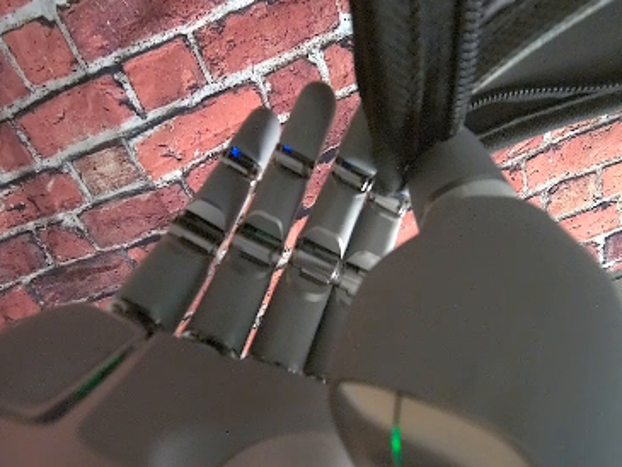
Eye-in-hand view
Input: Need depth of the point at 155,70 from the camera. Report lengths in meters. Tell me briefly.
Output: Close to 0.489 m.
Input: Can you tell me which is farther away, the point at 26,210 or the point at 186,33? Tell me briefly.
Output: The point at 26,210, by depth.
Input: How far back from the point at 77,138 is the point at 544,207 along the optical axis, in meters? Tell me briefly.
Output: It's 0.174 m farther away.
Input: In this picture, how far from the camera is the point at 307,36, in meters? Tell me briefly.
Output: It's about 0.528 m away.
